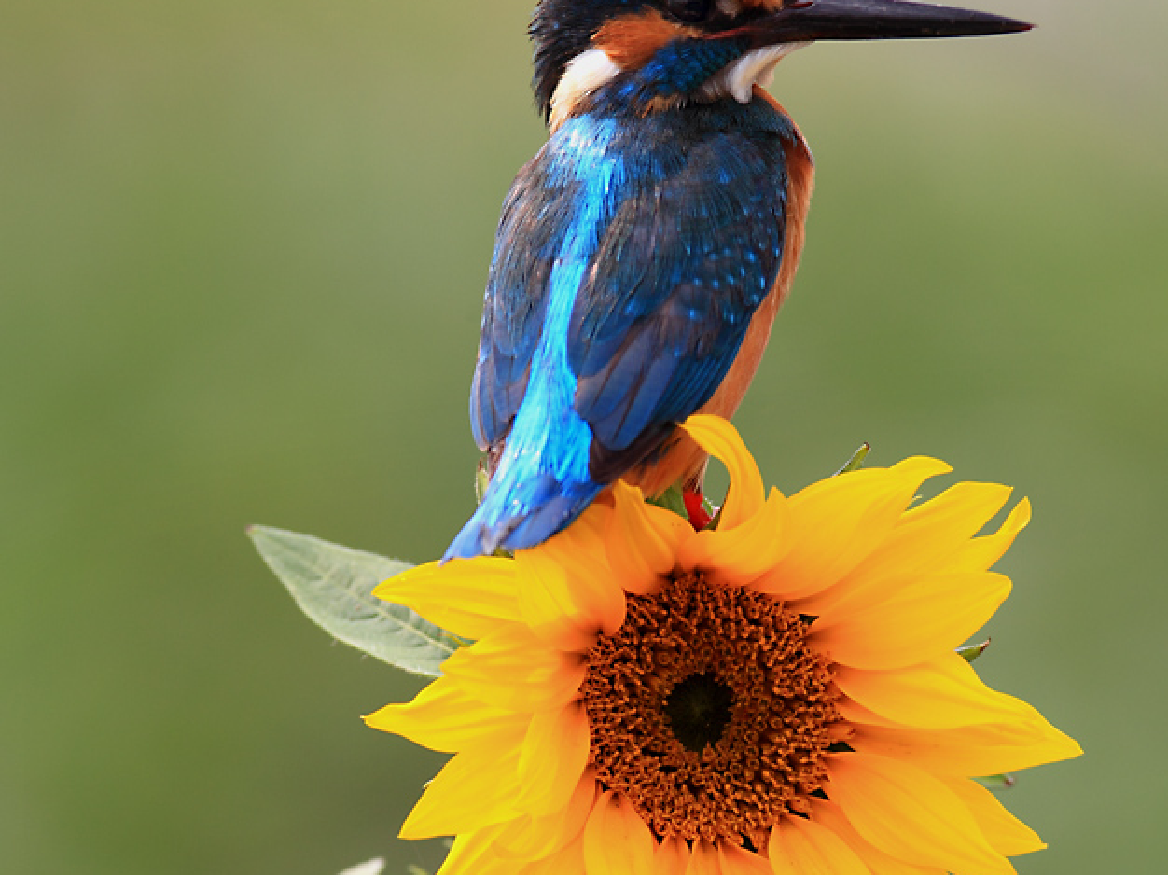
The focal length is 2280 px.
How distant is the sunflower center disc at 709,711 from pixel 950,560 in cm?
4.1 centimetres
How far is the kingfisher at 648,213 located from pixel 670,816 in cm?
9.8 centimetres
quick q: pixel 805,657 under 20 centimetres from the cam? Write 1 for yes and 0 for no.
0
